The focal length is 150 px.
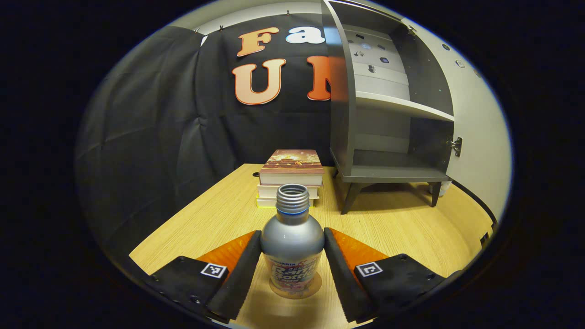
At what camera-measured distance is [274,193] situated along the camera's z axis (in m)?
0.411

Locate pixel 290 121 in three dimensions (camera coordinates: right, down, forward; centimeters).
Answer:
(-0.4, -26.1, 73.5)

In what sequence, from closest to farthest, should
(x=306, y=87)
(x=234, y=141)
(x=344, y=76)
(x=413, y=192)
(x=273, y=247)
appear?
(x=273, y=247) → (x=344, y=76) → (x=413, y=192) → (x=306, y=87) → (x=234, y=141)

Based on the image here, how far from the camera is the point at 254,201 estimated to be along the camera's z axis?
45.8cm

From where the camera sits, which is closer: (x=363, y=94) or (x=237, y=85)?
(x=363, y=94)

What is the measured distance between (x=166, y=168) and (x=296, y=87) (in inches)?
33.14

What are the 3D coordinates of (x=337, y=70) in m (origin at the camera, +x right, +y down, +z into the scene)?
(0.133, -0.314, 0.325)

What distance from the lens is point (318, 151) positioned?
770 millimetres

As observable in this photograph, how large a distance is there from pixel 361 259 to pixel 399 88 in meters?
0.721

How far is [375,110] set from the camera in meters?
0.485

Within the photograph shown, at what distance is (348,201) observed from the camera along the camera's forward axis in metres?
0.354

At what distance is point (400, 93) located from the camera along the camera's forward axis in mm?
437

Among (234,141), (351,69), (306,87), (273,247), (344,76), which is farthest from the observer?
(234,141)

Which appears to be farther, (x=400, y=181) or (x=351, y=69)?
(x=400, y=181)

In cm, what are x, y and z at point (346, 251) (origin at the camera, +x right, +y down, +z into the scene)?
(4.4, 7.8, 9.3)

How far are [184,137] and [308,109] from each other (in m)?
0.716

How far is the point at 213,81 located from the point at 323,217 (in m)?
1.042

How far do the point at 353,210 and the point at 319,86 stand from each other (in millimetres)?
656

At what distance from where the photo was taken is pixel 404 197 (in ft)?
1.292

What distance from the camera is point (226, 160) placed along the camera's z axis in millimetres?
913

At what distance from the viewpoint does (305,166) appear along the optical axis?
0.419 metres

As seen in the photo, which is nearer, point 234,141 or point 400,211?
point 400,211

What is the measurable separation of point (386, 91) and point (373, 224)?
0.587 m
